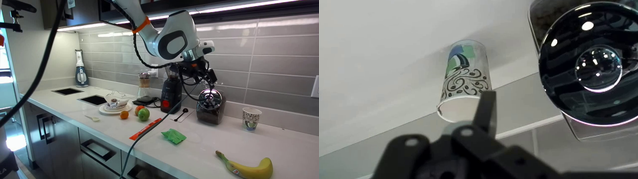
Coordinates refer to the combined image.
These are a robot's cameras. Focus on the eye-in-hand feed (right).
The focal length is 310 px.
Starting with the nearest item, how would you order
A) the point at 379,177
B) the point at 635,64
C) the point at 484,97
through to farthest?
the point at 379,177 < the point at 484,97 < the point at 635,64

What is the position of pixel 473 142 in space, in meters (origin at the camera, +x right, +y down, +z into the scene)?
(-0.001, 0.019, 0.111)

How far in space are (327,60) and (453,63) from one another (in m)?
0.223

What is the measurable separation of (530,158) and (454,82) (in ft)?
1.190

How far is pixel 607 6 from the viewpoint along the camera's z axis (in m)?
0.278

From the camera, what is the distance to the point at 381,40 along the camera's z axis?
49.8 centimetres

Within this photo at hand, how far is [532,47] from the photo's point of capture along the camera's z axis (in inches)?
20.04

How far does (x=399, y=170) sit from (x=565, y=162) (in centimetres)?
43.2

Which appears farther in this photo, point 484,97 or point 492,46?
point 492,46

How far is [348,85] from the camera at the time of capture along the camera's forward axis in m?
0.615

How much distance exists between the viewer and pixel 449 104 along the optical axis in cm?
47.1

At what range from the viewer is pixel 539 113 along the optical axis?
0.541m

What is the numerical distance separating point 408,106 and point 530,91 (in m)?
0.277

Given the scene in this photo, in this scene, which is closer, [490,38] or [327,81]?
[490,38]

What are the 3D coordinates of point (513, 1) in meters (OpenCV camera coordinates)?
(0.050, -0.124, 0.420)

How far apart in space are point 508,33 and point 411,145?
0.391m

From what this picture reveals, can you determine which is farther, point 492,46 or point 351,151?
point 351,151

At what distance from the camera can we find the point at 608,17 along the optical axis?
278 mm

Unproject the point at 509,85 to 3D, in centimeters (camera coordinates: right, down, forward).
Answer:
(6.2, -0.8, 60.7)

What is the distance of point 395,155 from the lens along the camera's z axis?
0.348 ft

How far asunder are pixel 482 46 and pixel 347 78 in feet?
0.870

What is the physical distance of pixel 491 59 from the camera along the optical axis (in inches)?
21.17

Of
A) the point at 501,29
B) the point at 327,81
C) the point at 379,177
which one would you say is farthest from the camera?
the point at 327,81
